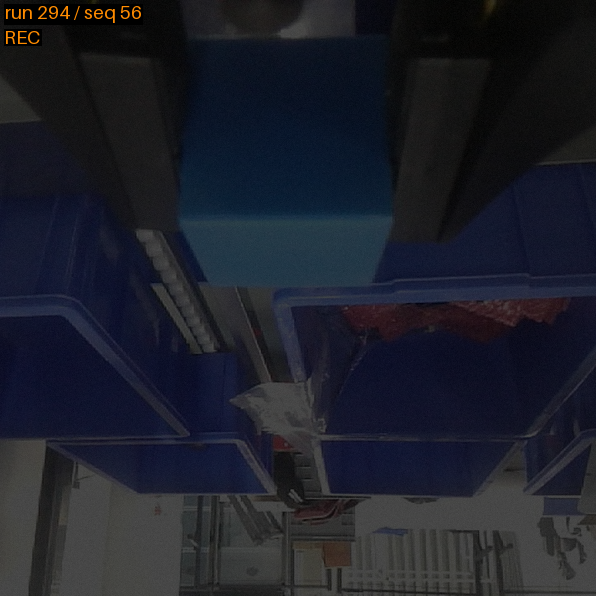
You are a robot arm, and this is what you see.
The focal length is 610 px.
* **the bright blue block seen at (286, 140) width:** 3 cm
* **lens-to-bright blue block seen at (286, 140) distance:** 10 cm
